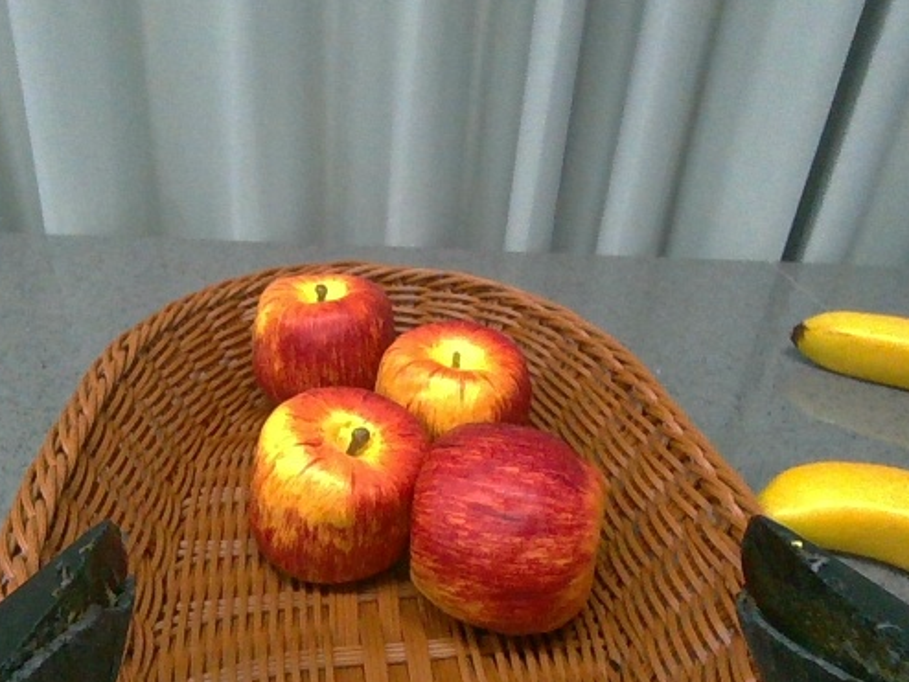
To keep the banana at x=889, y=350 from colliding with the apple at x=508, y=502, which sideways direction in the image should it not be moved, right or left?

Left.

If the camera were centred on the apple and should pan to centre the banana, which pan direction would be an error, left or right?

Left.

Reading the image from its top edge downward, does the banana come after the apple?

No.

